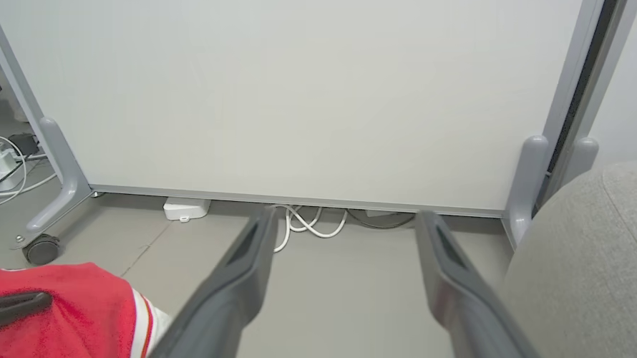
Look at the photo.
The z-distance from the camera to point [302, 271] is sixty-seven centimetres.
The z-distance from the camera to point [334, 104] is sixty-one centimetres.
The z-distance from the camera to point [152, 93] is sixty-seven centimetres.
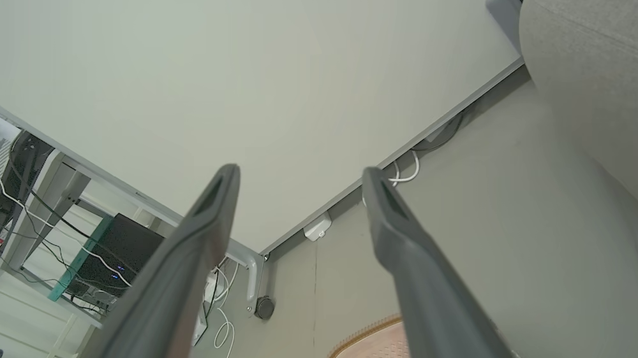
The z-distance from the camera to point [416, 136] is seventy-nine centimetres.
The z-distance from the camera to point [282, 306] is ninety-four centimetres.
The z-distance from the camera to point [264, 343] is ninety-one centimetres.
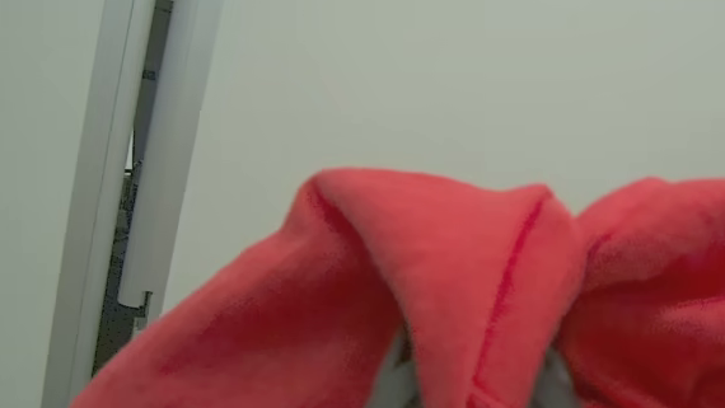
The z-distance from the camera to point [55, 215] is fifty-one centimetres.
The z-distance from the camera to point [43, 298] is fifty-two centimetres.
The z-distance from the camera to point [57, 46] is forty-nine centimetres.
